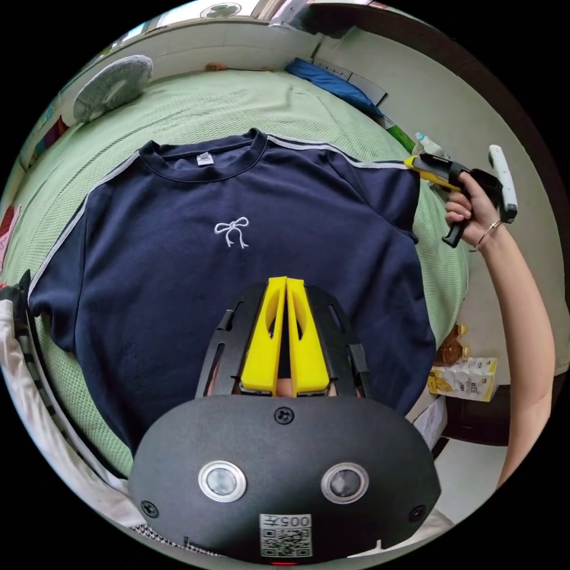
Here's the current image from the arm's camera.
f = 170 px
Judging by eye, pixel 357,409 is 47mm from the camera.
Relative to the camera, pixel 267,142 sits at a depth of 210mm.
The front-to-back separation from pixel 160,373 back to pixel 192,228 is 35mm.
The real-world distance between pixel 357,409 and pixel 180,349 is approximately 167mm.
In this image, the depth of pixel 180,349 is roughly 144mm.
Pixel 186,161 and pixel 160,373 are 282mm apart.
